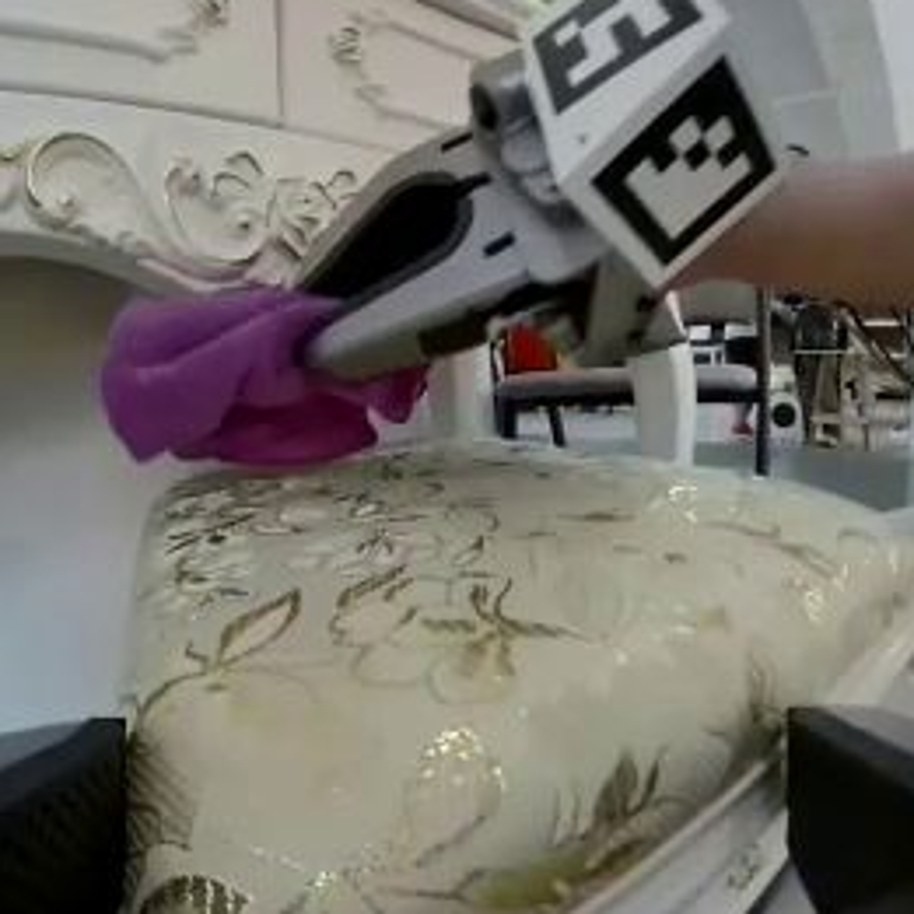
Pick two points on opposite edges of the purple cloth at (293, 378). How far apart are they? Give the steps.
Real size ≈ 13.7 cm
Opposite edges: (99, 378), (425, 378)
Size in pixels = 425 − 99 = 326 px
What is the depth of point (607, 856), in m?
0.073
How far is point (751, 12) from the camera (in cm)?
249.0
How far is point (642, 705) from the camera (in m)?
0.089
